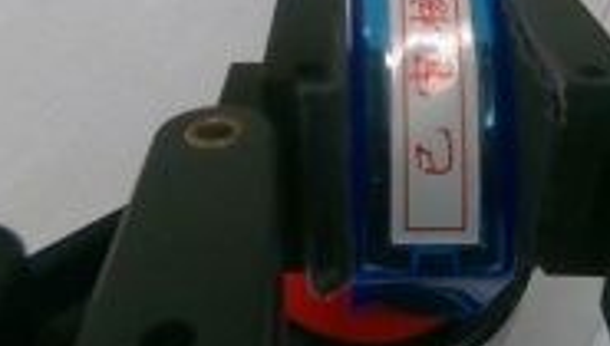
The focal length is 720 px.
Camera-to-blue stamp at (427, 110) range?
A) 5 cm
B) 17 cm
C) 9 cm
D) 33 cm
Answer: C)
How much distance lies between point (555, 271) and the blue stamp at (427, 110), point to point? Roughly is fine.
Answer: 3 cm.
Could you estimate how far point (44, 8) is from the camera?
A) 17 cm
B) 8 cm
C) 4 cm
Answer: A)
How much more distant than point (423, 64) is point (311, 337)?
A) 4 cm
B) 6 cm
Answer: A)
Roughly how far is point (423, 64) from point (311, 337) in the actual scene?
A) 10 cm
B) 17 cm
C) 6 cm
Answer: C)
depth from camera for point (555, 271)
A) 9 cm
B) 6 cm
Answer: A)
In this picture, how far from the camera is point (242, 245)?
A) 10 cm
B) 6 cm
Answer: B)
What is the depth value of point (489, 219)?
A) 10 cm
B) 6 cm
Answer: A)
